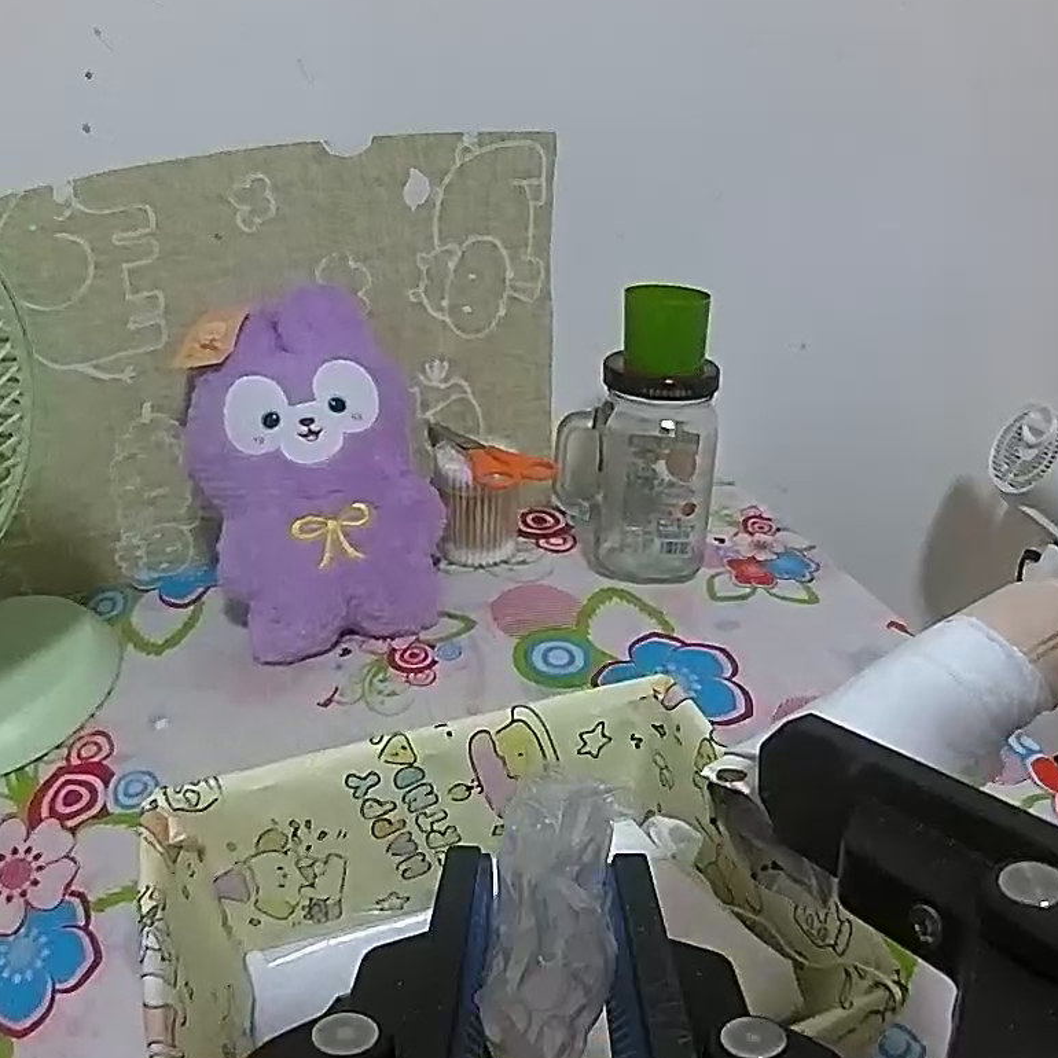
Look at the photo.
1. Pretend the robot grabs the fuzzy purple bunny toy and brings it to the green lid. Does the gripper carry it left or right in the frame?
right
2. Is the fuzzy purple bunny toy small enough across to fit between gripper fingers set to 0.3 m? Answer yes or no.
yes
